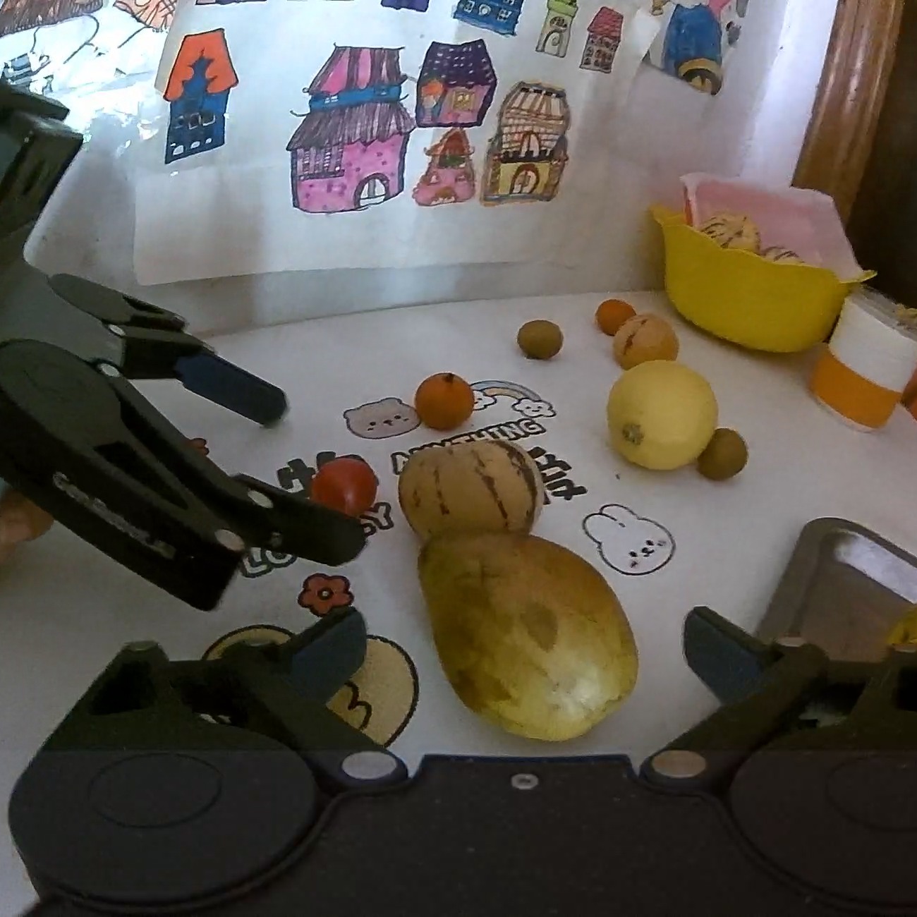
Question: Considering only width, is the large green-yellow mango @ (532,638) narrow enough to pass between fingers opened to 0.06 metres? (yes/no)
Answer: yes

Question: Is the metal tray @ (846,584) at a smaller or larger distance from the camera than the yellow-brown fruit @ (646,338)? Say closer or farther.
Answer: closer

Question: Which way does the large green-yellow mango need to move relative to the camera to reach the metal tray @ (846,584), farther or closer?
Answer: farther

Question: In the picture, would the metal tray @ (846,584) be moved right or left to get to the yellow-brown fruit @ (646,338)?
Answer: left

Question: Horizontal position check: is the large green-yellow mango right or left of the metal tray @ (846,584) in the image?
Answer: left

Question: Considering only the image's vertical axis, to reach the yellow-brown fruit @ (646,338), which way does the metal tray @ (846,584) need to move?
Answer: up

